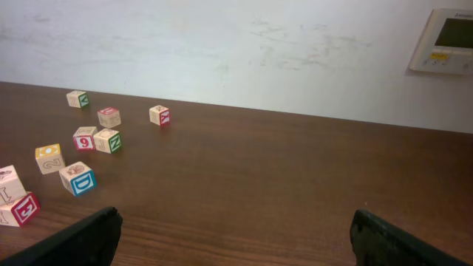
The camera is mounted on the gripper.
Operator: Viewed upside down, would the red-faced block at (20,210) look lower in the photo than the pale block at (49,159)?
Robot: No.
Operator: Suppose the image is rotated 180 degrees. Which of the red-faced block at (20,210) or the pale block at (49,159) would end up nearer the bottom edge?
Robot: The pale block.
